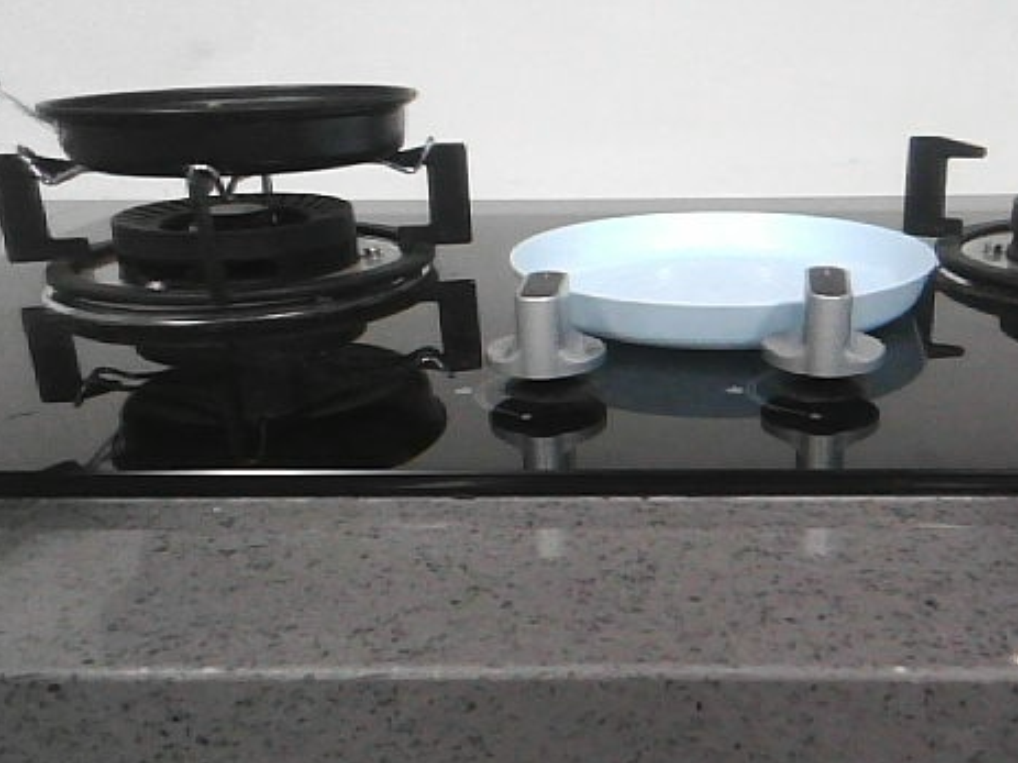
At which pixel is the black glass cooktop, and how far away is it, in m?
(966, 399), 0.835 m
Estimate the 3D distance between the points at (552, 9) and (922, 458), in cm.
42.9
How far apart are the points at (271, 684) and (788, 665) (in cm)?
11.3
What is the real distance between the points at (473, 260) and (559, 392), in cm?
47.6
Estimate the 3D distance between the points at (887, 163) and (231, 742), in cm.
65.8
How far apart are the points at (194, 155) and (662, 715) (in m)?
0.336
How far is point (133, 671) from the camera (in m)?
0.238
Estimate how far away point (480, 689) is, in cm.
23.6
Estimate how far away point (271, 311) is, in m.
0.465
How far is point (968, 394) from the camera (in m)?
0.834
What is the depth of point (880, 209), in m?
0.783
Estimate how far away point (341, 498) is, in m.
0.314
